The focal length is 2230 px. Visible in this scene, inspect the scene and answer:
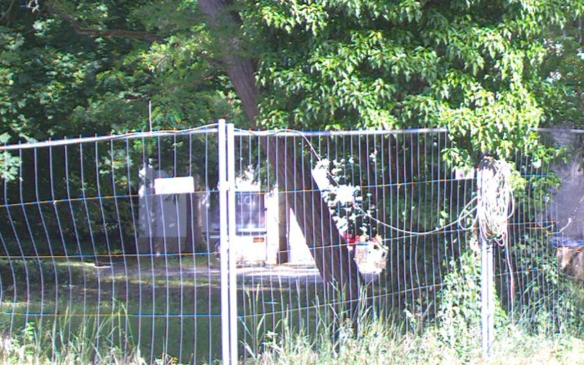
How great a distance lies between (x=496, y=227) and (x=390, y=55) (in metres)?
1.54

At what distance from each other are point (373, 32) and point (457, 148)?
99 cm

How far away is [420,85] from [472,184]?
3.36 feet

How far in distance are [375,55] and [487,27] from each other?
81 centimetres

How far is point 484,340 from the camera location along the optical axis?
16.9 m

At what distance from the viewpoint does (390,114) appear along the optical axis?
49.8ft

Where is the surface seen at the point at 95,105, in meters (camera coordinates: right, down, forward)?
(-2.77, -1.07, 31.58)

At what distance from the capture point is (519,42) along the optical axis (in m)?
15.1

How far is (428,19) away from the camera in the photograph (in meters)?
15.0

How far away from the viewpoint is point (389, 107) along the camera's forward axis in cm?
1520

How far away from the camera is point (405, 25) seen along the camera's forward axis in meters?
15.0

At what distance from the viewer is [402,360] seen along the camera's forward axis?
46.3 ft

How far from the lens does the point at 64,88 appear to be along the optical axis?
104 feet

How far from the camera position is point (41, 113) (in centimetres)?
3299

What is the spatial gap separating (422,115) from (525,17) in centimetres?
105

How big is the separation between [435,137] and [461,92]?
0.38 meters

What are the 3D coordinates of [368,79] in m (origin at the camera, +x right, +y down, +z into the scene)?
(0.52, -0.70, 15.20)

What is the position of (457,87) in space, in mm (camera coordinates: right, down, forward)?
(1131, -646, 15237)
